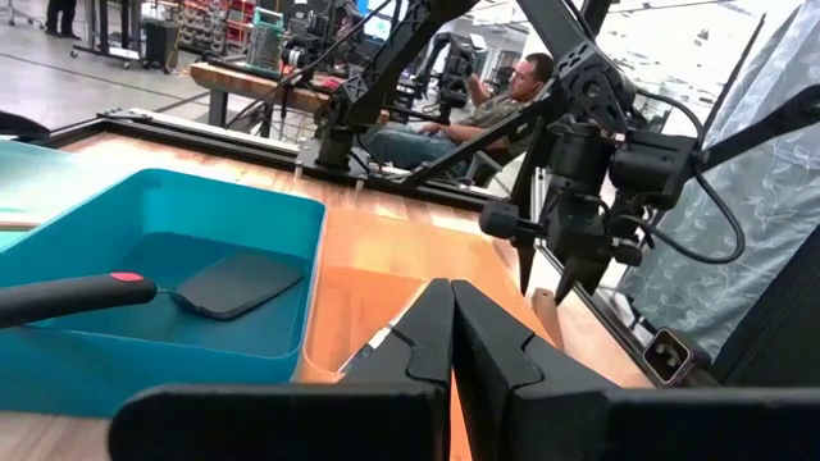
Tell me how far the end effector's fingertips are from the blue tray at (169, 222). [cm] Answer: Approximately 43.8 cm.
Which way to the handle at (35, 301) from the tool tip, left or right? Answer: Left.
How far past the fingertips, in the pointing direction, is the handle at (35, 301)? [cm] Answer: Approximately 8.6 cm.
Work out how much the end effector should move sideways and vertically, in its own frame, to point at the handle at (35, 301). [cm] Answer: Left 20.2 cm, then down 4.8 cm.
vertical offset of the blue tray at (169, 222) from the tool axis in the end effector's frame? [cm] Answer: Down 8.6 cm.
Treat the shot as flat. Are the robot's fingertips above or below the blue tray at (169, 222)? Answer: Below.
